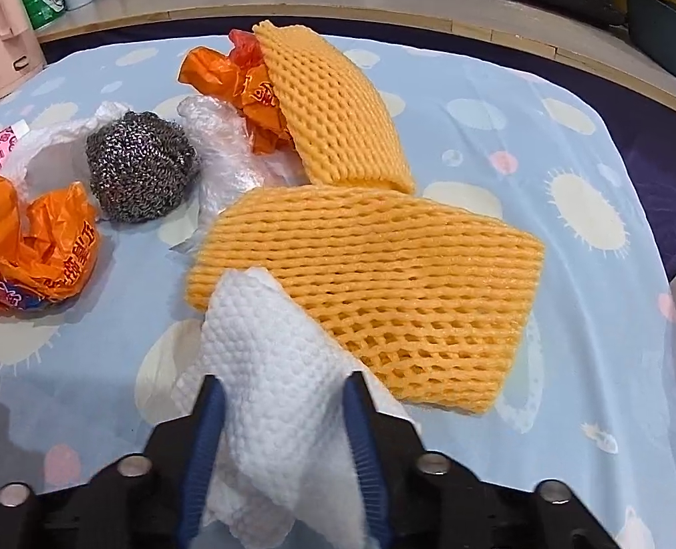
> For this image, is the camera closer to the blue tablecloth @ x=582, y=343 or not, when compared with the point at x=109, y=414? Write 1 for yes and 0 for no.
0
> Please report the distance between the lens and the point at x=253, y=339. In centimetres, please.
Measured from the camera, the point at x=253, y=339 is 12 centimetres away.
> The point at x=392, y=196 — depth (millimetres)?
From where the picture was taken, the point at x=392, y=196 is about 164 millimetres away.
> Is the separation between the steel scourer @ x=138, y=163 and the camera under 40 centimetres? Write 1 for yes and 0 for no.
1
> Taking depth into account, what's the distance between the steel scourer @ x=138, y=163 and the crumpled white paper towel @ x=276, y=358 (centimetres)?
The 3D distance between the steel scourer @ x=138, y=163 and the crumpled white paper towel @ x=276, y=358 comes to 13 centimetres.
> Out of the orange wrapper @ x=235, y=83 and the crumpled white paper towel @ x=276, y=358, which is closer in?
Between the orange wrapper @ x=235, y=83 and the crumpled white paper towel @ x=276, y=358, the one closer to the camera is the crumpled white paper towel.
